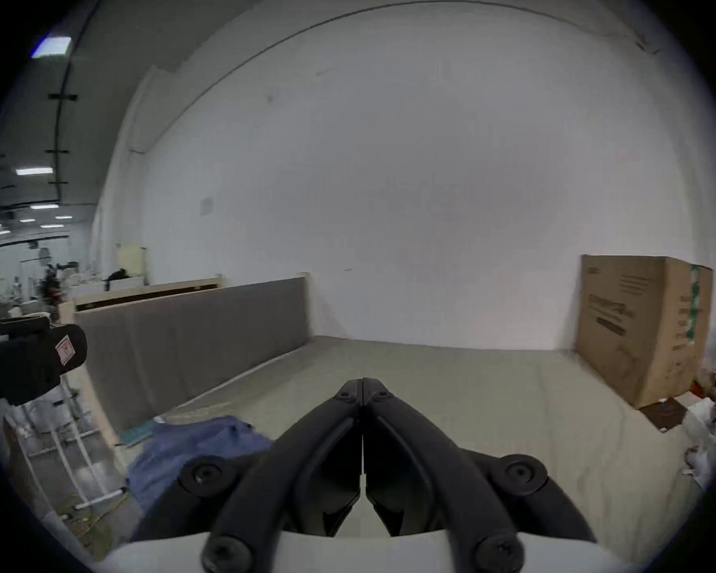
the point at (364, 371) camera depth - 0.865 m
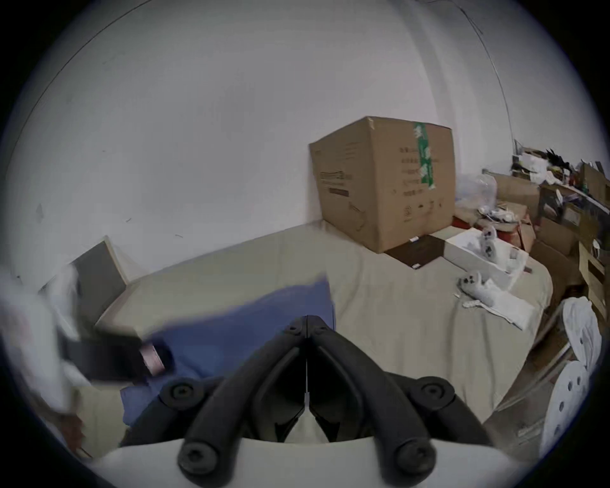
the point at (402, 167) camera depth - 0.548 m
